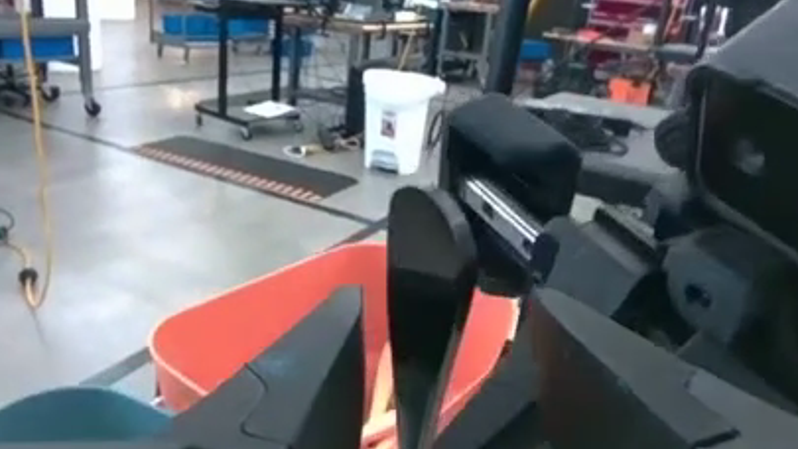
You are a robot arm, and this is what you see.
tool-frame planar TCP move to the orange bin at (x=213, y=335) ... left 15.0 cm; down 21.3 cm
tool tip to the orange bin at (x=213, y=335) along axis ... 33.6 cm
